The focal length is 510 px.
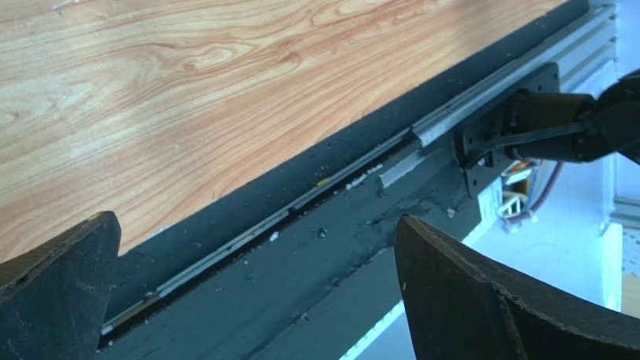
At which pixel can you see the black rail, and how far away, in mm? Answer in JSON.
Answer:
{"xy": [315, 226], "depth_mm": 337}

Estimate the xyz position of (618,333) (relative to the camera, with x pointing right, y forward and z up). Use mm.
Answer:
(39, 72, -20)

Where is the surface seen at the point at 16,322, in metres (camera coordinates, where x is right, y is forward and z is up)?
(-0.052, 0.081, -0.024)

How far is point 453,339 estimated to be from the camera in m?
0.110

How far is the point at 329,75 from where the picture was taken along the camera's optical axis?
1.077 feet

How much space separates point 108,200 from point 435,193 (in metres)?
0.281

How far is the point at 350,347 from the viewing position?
0.376 metres

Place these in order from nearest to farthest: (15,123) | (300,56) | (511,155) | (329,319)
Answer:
(15,123) < (300,56) < (329,319) < (511,155)

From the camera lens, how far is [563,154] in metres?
0.466

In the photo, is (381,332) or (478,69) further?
(478,69)

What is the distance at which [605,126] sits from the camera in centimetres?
42.3

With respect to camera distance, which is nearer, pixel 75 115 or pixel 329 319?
pixel 75 115

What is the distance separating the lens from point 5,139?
0.637 ft

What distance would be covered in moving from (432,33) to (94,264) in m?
0.347

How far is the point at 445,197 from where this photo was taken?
444 millimetres

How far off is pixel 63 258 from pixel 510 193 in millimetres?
495

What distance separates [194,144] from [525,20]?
15.52 inches

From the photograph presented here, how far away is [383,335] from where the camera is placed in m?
0.407
